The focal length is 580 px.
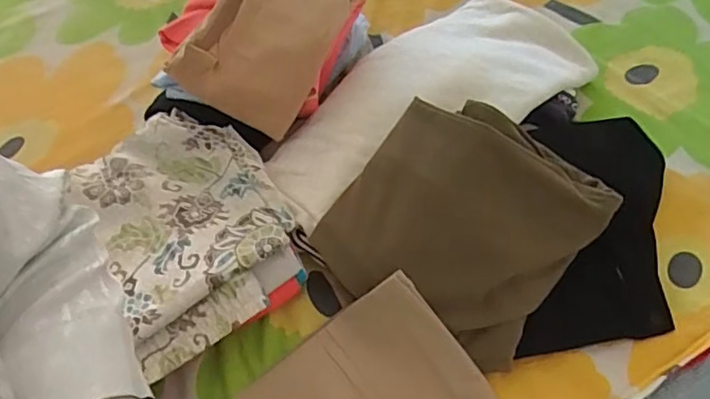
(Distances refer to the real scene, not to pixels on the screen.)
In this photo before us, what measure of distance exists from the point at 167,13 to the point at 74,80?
199 mm

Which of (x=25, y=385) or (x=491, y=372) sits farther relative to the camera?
(x=491, y=372)

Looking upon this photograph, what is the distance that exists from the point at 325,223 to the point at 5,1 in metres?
0.799

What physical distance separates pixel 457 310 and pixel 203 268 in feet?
0.887

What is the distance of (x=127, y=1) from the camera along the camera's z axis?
3.433ft

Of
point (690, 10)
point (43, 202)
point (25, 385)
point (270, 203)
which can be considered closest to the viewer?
point (25, 385)

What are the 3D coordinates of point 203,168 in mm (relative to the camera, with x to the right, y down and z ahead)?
(-186, -39, 710)

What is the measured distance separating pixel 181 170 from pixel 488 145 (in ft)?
1.224

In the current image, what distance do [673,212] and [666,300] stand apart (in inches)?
4.39

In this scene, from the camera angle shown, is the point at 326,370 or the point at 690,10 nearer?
the point at 326,370

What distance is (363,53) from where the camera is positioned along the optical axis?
822 millimetres

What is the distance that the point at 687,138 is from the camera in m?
0.728

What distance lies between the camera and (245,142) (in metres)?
0.727

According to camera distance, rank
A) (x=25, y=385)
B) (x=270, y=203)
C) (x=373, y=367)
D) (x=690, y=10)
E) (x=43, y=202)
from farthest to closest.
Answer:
1. (x=690, y=10)
2. (x=270, y=203)
3. (x=373, y=367)
4. (x=43, y=202)
5. (x=25, y=385)

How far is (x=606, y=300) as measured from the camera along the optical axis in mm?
631

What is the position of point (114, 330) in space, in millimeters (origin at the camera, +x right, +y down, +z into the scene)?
(-131, 71, 314)

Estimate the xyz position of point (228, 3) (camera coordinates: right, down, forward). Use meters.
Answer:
(-0.156, -0.243, 0.714)

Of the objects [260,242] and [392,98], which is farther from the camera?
[392,98]

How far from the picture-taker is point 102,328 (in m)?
0.310

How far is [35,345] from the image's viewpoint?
0.293 metres

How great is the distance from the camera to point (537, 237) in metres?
0.595

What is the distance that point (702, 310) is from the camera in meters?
0.633

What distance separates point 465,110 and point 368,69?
0.558 ft
